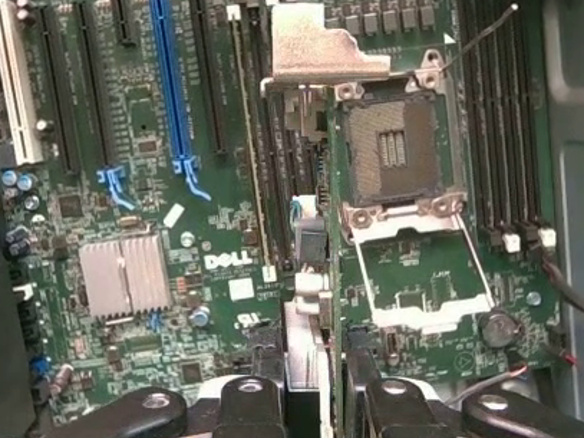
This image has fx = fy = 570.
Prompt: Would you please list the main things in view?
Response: Circuit boards, heatsink, slots, processor socket, wires, gripper.

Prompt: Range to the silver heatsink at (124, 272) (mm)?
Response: Approximately 309 millimetres

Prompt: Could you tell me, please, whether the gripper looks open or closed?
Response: Mostly closed, around an upright board.

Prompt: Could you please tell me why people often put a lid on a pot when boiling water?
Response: A lid traps heat, so the water boils faster and uses less energy.

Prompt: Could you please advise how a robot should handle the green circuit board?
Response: Gently, by its edges.

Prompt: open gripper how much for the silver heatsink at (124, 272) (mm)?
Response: Approximately 44 millimetres

